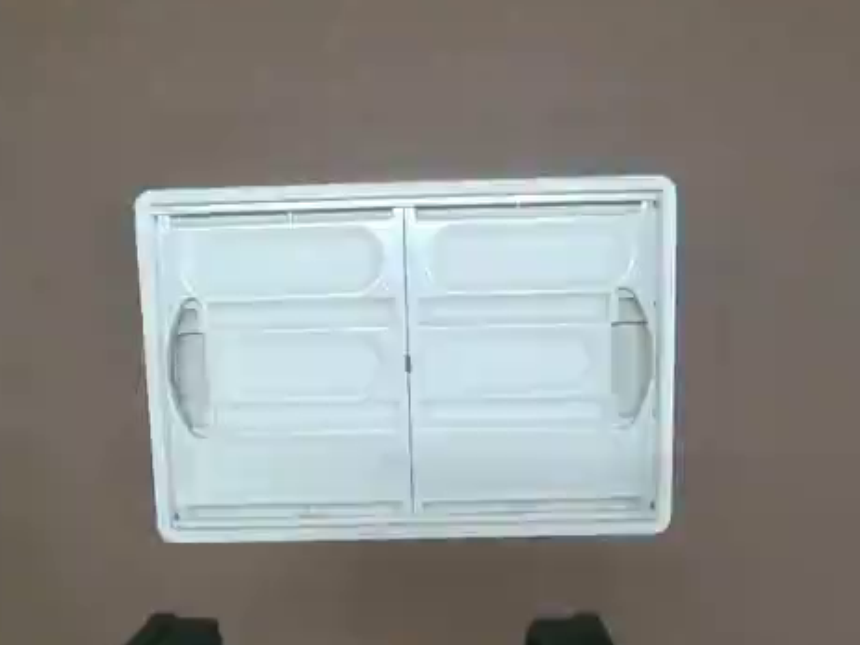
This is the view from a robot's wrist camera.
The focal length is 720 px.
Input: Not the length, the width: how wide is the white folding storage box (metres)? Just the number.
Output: 0.278
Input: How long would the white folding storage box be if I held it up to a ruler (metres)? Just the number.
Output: 0.420
